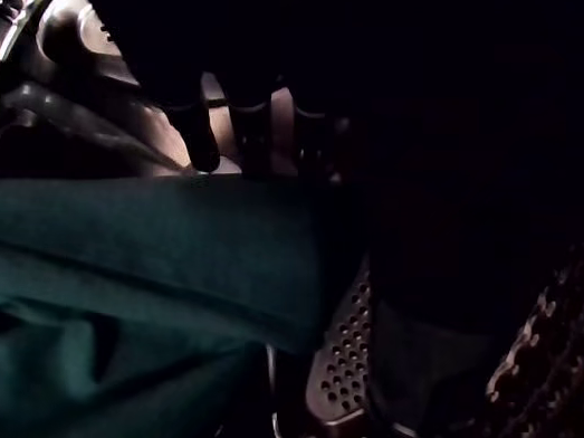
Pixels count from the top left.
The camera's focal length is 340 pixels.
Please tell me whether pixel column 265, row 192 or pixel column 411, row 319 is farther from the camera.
Pixel column 265, row 192

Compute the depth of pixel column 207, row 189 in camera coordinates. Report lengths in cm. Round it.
11 cm

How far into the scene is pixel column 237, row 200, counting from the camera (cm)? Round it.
11 cm

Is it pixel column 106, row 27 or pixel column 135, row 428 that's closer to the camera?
Pixel column 106, row 27

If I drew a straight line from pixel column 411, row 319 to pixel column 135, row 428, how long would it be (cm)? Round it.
11 cm

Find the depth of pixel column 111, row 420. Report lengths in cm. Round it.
12 cm

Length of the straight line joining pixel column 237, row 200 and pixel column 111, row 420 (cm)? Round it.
9 cm

